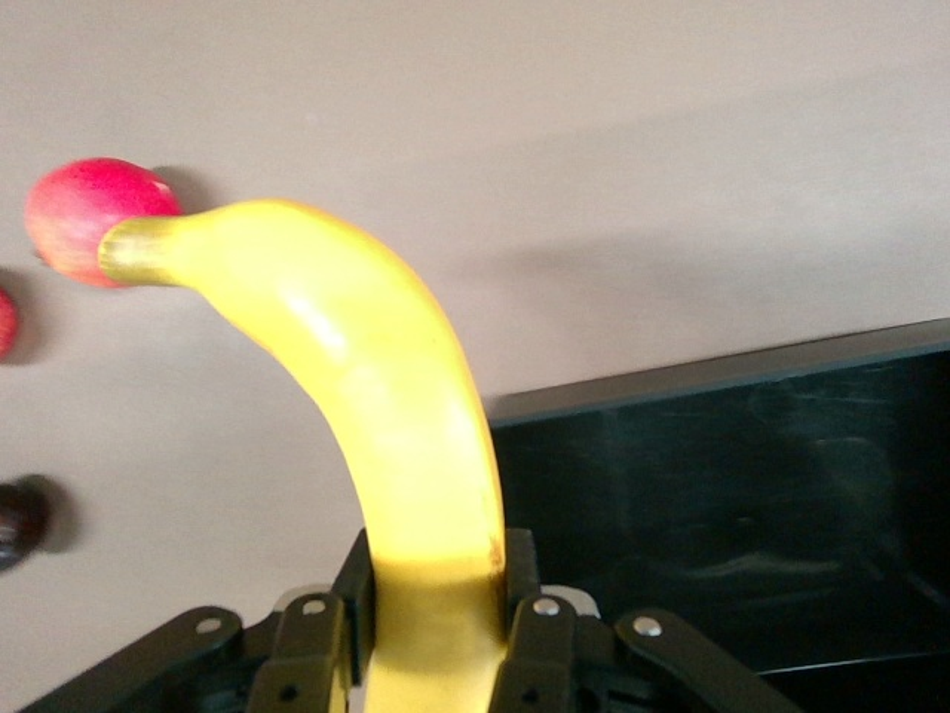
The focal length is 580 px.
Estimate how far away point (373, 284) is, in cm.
13.0
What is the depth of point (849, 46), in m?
0.334
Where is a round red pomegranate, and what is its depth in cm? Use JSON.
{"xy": [77, 201], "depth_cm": 31.2}
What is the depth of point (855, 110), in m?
0.339
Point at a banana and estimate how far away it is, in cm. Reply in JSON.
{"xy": [299, 278], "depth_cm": 12.8}
